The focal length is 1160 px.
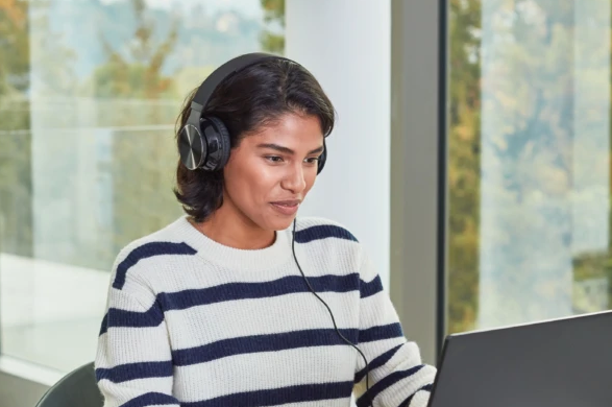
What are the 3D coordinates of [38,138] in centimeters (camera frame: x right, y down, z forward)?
(-91, -22, 393)

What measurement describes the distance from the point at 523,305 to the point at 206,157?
4.35 ft

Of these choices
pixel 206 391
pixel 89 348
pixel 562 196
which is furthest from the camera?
pixel 89 348

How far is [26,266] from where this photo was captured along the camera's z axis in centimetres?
392

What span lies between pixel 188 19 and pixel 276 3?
1.51 ft

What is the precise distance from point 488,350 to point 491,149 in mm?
1665

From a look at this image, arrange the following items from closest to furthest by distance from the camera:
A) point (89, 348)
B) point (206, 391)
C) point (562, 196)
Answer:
1. point (206, 391)
2. point (562, 196)
3. point (89, 348)

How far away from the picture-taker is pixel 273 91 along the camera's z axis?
179 cm

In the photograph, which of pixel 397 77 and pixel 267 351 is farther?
pixel 397 77

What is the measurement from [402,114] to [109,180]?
1.40m

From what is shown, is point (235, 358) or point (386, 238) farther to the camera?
point (386, 238)

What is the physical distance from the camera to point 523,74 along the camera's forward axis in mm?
2824

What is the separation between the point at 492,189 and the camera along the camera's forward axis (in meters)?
2.90

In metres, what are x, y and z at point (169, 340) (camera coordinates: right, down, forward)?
(-0.20, 0.21, 1.74)

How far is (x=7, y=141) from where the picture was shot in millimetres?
3866

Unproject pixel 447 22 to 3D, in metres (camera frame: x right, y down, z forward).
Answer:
(0.35, -0.45, 2.91)

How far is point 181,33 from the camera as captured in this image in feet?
14.0

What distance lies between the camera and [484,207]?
2.91 meters

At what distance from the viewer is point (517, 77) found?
9.30ft

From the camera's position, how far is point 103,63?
435 cm

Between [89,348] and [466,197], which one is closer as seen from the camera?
[466,197]

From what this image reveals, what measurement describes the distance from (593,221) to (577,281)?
0.49 feet

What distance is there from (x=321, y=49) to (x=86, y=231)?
54.3 inches
